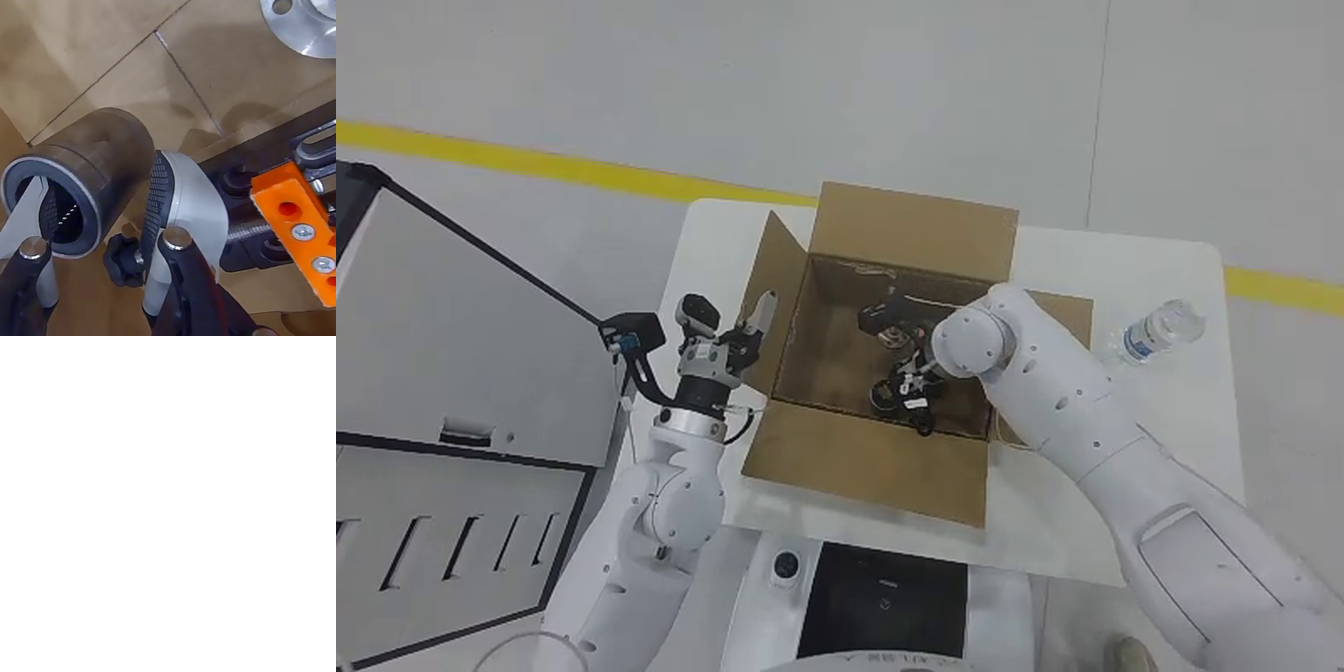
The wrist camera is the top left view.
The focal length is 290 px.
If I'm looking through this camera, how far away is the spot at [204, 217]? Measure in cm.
9.2 centimetres
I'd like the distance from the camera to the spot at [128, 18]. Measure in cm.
13.7 centimetres
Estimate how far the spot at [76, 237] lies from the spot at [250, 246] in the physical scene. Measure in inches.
3.1 inches
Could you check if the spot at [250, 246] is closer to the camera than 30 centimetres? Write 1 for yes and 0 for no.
1
